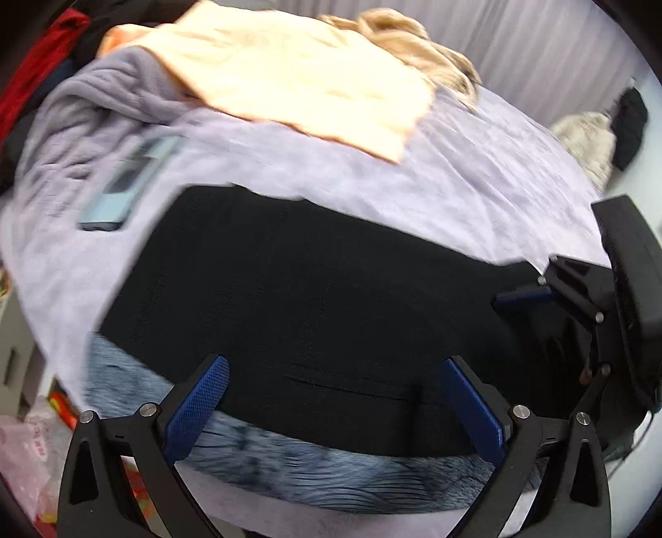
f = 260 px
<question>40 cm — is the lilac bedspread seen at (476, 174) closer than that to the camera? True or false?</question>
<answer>true</answer>
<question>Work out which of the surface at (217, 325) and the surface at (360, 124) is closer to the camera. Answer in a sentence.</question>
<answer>Measured from the camera, the closer of the surface at (217, 325) and the surface at (360, 124) is the surface at (217, 325).</answer>
